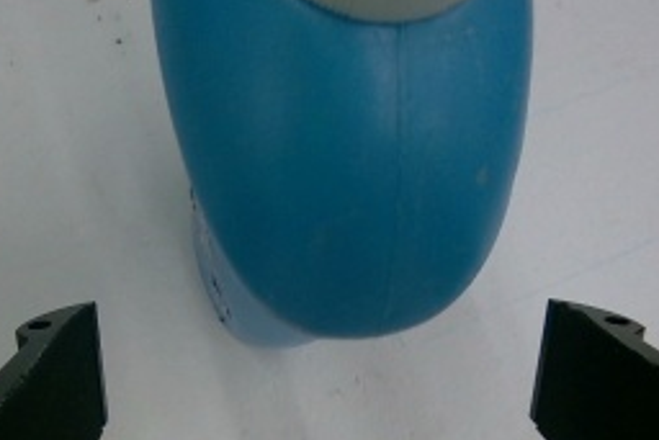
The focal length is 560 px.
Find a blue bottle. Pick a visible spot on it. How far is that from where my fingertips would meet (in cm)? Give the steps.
Where the fingertips would meet: at (303, 330), depth ≈ 11.2 cm
Blue bottle: at (348, 91), depth ≈ 6.2 cm
Forward = object depth − fingertip depth = 6.2 − 11.2 = -5.0 cm
Right of the fingertips ≈ 0.1 cm
Down from the fingertips ≈ -2.9 cm
Straight-line distance = √(forward² + right² + down²) = √((-5.0)² + 0.1² + (-2.9)²) = 5.8 cm
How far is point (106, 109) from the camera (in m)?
0.234
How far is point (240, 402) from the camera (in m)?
0.225
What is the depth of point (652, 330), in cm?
24.2
